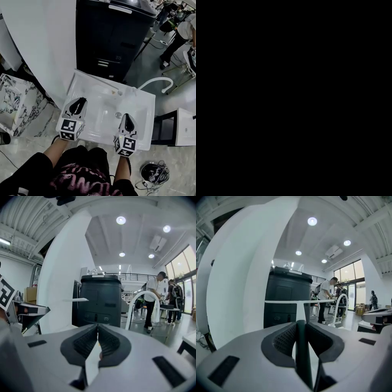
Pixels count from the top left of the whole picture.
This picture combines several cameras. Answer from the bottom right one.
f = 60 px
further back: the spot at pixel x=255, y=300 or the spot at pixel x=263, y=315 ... The spot at pixel x=263, y=315.
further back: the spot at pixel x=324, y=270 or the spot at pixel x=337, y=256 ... The spot at pixel x=324, y=270.
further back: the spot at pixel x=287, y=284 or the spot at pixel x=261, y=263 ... The spot at pixel x=287, y=284.
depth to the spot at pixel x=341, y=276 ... 490.5 cm.
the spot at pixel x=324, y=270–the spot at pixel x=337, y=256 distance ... 204.1 cm.
